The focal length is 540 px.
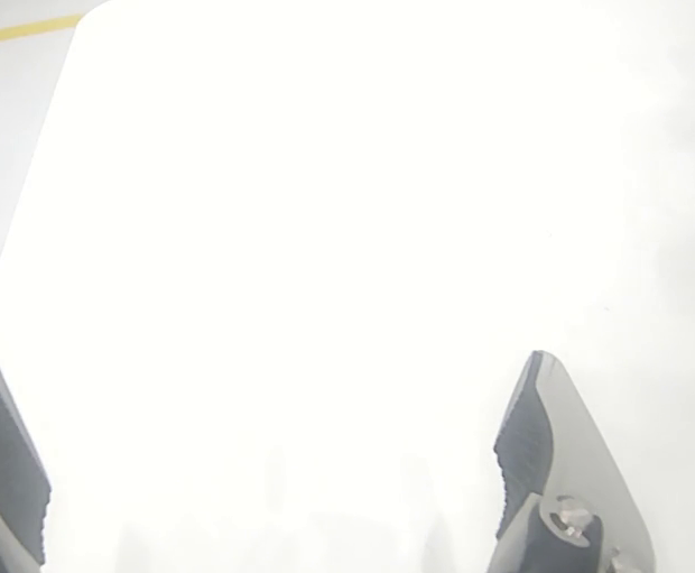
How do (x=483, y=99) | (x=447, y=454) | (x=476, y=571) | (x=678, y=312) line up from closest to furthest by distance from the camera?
(x=476, y=571) → (x=447, y=454) → (x=678, y=312) → (x=483, y=99)

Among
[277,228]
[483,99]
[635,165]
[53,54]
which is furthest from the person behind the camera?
[53,54]

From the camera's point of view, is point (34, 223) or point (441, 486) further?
point (34, 223)

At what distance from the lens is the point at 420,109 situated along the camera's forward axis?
35.9 centimetres

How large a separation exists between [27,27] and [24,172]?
2.880 feet

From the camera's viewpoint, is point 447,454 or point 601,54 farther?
point 601,54

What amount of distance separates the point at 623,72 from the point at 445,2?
14.5 cm

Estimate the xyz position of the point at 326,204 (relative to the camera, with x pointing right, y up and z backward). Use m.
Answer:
(-0.012, 0.045, -0.306)

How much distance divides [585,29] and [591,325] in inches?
10.22

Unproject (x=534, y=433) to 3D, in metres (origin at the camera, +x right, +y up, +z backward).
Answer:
(0.034, -0.027, -0.101)

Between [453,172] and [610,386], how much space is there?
145 mm

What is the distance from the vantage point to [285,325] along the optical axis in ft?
0.836

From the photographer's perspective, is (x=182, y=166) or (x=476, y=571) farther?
(x=182, y=166)

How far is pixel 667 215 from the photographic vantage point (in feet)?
0.977

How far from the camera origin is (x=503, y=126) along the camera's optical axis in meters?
0.346

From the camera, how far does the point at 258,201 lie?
309mm

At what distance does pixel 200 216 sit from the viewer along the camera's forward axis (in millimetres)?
302

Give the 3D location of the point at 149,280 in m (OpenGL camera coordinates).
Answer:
(-0.104, 0.004, -0.273)

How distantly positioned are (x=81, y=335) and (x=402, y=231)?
0.572 ft

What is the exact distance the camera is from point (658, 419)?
0.741 feet

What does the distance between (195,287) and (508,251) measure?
15.8 cm

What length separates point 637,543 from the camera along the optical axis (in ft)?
0.271

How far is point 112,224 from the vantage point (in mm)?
300
